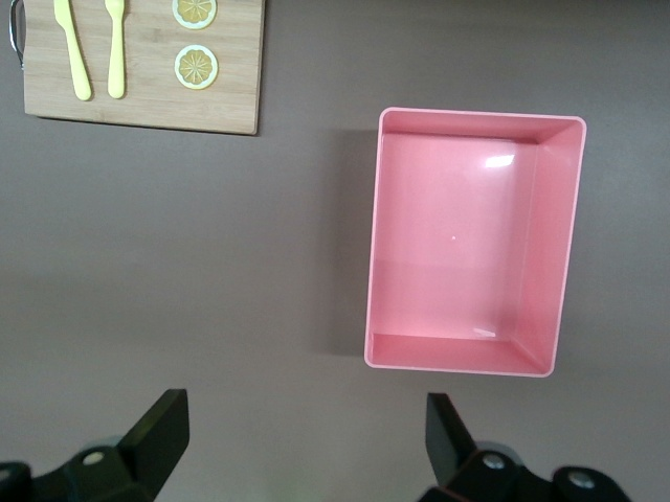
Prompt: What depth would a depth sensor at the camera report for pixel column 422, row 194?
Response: approx. 58.5 cm

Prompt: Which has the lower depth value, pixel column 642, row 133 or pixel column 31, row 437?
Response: pixel column 642, row 133

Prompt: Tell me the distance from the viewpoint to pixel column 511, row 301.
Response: approx. 60.2 cm

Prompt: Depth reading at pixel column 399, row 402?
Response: approx. 63.1 cm

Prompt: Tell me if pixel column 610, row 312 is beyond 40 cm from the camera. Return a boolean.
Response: true

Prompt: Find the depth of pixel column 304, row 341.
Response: approx. 62.4 cm

